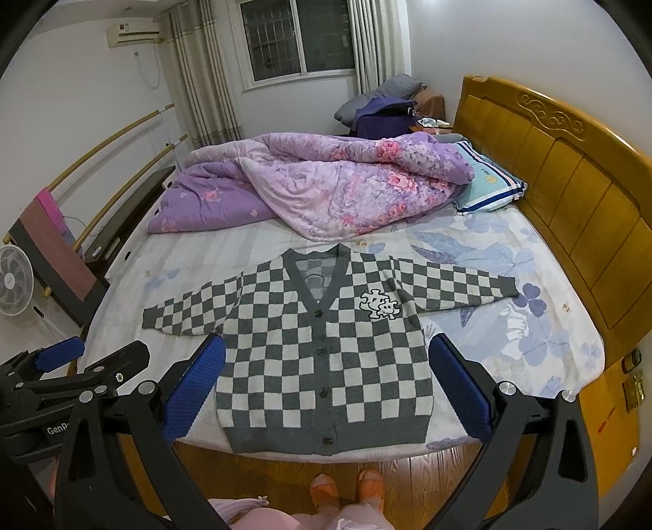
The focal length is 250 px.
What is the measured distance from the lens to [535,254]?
762 millimetres

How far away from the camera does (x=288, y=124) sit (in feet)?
9.444

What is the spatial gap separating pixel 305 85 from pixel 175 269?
109.64 inches

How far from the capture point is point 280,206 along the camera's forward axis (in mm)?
1046

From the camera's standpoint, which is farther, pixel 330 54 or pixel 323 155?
pixel 330 54

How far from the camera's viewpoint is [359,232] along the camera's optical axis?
37.64 inches

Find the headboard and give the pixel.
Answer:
(571, 163)

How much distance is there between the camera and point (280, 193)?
104.2 cm

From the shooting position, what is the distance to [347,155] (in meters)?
1.101

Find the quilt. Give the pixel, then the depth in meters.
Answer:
(326, 192), 1.021 meters

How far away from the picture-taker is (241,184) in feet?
3.933

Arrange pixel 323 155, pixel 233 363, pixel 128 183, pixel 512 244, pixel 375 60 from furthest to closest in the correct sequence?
pixel 375 60, pixel 128 183, pixel 323 155, pixel 512 244, pixel 233 363

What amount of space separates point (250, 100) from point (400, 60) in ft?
6.407

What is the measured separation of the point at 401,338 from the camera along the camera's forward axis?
0.649m

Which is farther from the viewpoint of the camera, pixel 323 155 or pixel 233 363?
pixel 323 155

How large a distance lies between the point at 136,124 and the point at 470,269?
2.946 m

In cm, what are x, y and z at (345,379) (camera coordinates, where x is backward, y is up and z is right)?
(-58.6, -28.3, 5.0)

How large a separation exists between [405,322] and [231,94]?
324.6 cm

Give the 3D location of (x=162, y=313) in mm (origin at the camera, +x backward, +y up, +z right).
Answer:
(-789, -174, -611)
